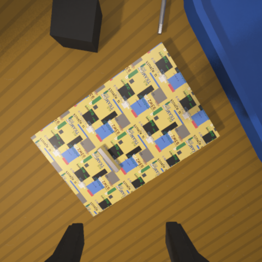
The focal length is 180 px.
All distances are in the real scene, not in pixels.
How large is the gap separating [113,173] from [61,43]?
0.16m

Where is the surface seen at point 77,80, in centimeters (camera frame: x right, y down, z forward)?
(-6.7, -6.3, 22.0)

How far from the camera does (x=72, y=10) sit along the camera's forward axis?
0.17 meters

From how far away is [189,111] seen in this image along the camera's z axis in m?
0.22

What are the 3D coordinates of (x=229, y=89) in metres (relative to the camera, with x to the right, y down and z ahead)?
(0.114, -0.049, 0.218)

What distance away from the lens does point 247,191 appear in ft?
0.84

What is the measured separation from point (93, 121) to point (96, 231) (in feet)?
0.53

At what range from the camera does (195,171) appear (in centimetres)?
24.9

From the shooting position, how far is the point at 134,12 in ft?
0.69

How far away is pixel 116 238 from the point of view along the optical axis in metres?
0.26

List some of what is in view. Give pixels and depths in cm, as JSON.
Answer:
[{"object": "book", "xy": [129, 129], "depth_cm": 21.6}, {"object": "block", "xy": [76, 24], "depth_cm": 17.2}]

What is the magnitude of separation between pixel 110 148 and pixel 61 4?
15.5 centimetres

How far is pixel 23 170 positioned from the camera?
0.24 meters

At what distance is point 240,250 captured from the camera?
0.27 meters
